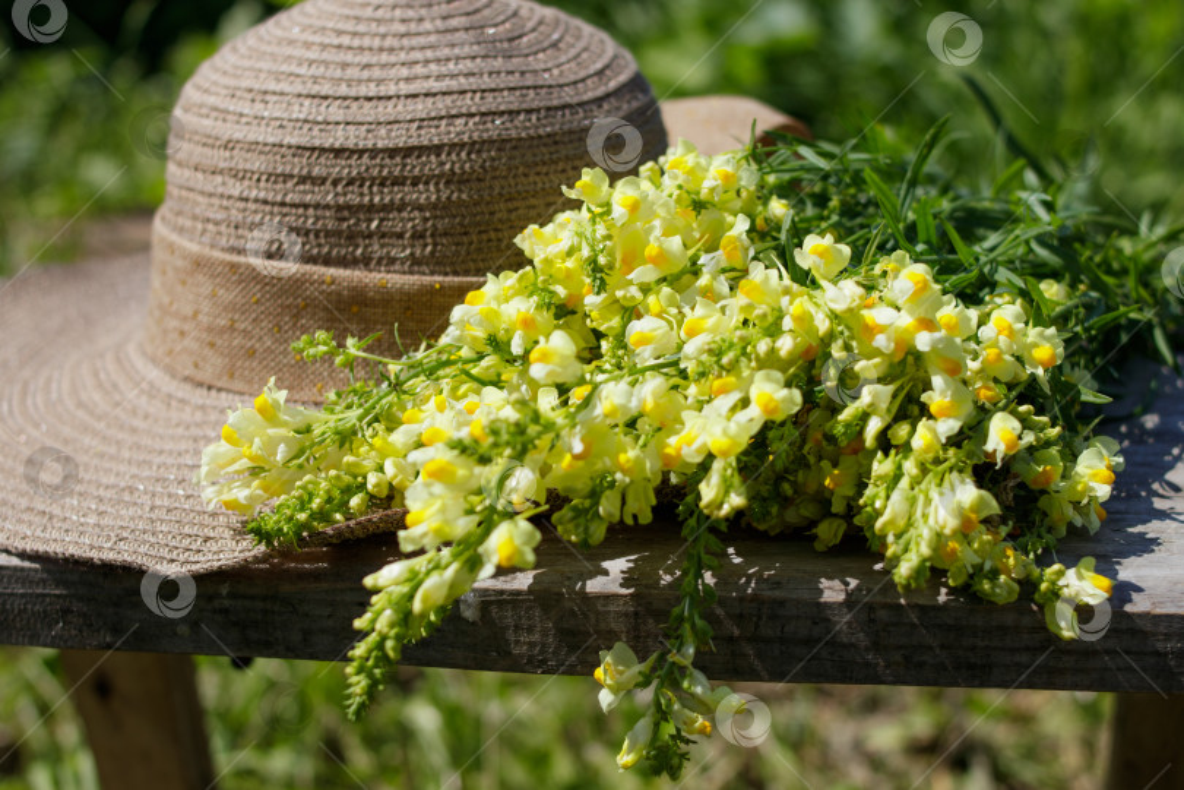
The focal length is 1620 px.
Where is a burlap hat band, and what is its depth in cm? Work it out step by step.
Location: (275, 313)
Opposite edges: (149, 313), (483, 281)
Size in pixels = √((483 - 149)² + (313 - 281)²) = 336 px
Real size ≈ 12.9 cm
Depth = focal length × real size / size in pixels = 1620 × 12.9 / 336 = 62.2 cm
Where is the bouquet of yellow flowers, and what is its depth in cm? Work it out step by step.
Location: (727, 398)
Opposite edges: (208, 493), (1158, 318)
Size in pixels = √((1158 - 208)² + (493 - 318)²) = 966 px
Real size ≈ 29.6 cm
Depth = focal length × real size / size in pixels = 1620 × 29.6 / 966 = 49.6 cm
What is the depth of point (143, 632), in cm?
55.3
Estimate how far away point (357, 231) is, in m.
0.597
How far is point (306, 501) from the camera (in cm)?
50.5
